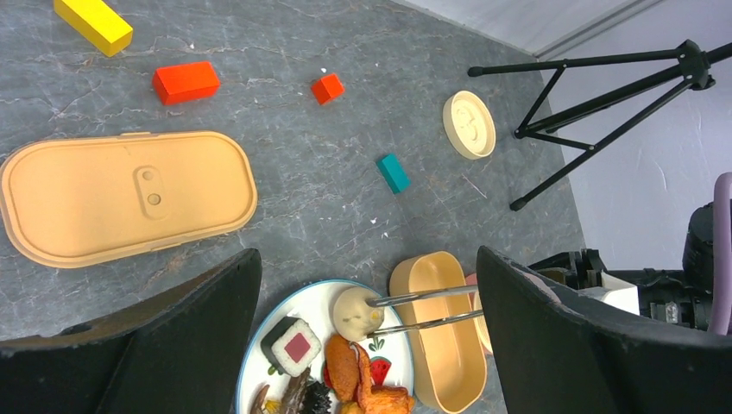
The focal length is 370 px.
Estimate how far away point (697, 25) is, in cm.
71.2
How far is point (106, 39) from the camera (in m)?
0.31
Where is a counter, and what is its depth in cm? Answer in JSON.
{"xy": [329, 198], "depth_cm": 44.1}
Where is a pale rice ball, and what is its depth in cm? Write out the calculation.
Pixel: (352, 312)
Edge pixels: (337, 332), (377, 293)
Apparent span = sqrt((377 - 337)^2 + (332 - 293)^2) = 56 px
Actual span ≈ 5.6 cm
Distance = focal length * actual span / apparent span = 370 * 5.6 / 56 = 37.0 cm
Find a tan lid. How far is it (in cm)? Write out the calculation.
Pixel: (129, 194)
Edge pixels: (122, 133), (133, 254)
Apparent span = sqrt((133 - 122)^2 + (254 - 133)^2) = 121 px
Actual span ≈ 10.3 cm
Distance = focal length * actual span / apparent span = 370 * 10.3 / 121 = 31.5 cm
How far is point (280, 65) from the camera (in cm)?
43.9
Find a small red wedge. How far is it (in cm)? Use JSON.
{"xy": [381, 369], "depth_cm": 42.5}
